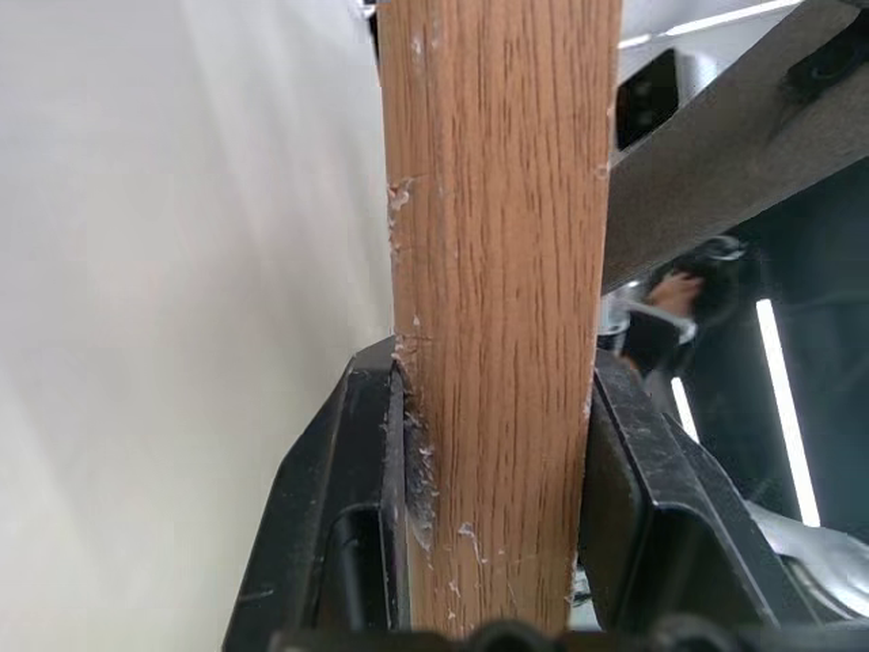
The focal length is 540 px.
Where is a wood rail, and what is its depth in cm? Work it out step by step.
Location: (497, 314)
Edges: (397, 316), (595, 316)
Size in the image = 595 − 397 = 198 px
True size ≈ 2.6 cm
Depth = focal length × true size ÷ size in the image = 540 × 2.6 ÷ 198 = 7.1 cm
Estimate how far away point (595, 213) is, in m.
0.07
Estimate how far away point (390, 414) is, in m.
0.07
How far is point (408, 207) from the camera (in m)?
0.07
